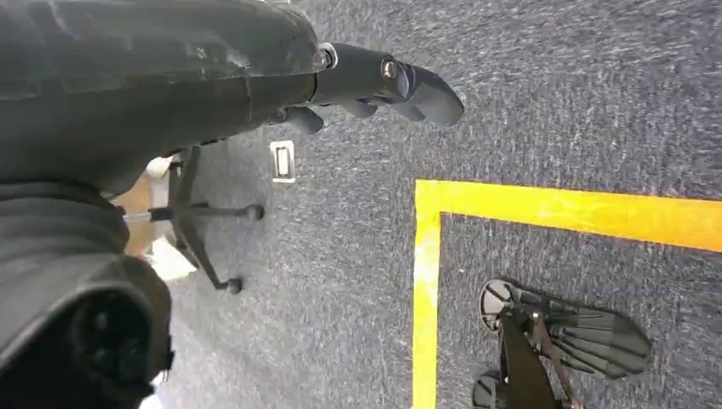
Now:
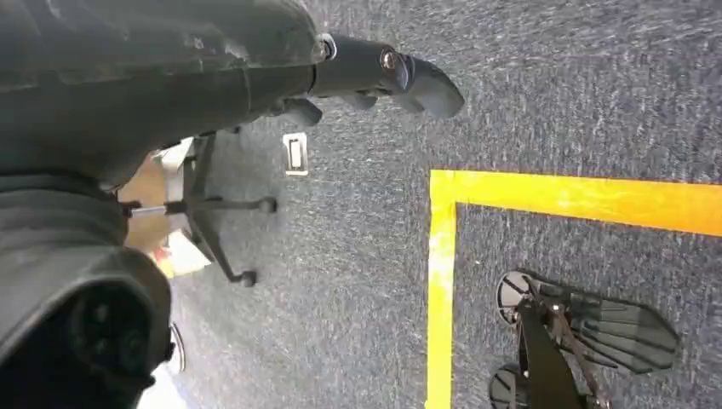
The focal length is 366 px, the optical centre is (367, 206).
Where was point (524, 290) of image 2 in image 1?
[506, 298]
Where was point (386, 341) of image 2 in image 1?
[372, 348]
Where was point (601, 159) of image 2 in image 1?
[578, 172]
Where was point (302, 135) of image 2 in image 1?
[289, 143]
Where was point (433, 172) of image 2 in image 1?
[418, 182]
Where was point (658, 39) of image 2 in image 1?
[629, 60]
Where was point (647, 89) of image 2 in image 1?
[620, 107]
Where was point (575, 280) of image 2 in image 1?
[554, 288]
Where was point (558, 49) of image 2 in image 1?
[538, 66]
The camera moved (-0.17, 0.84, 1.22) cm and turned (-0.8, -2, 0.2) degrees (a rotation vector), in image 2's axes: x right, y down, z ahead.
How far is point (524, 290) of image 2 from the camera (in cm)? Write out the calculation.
In image 1: (506, 298)
Lens distortion: small
Without the rotation = (506, 298) rotated by (0.8, 2, -0.2) degrees = (521, 293)
Disparity in x = 521 - 524 = -3 px, too small to triangulate
Depth ≈ 65.3 cm
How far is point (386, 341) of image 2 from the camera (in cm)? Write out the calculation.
In image 1: (372, 348)
Lens distortion: small
Without the rotation = (372, 348) rotated by (0.8, 2, -0.2) degrees = (385, 342)
Disparity in x = 385 - 386 = -1 px, too small to triangulate
Depth ≈ 97.5 cm
